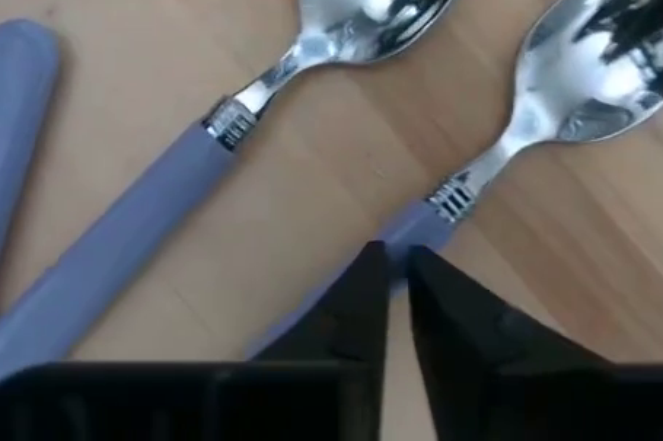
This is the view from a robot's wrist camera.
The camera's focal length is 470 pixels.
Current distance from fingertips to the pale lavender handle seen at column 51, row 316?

About 8 centimetres straight-line.

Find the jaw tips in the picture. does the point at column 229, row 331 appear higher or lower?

The point at column 229, row 331 is lower in the picture.

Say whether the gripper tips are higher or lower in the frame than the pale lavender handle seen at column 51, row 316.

The gripper tips are higher in the frame.

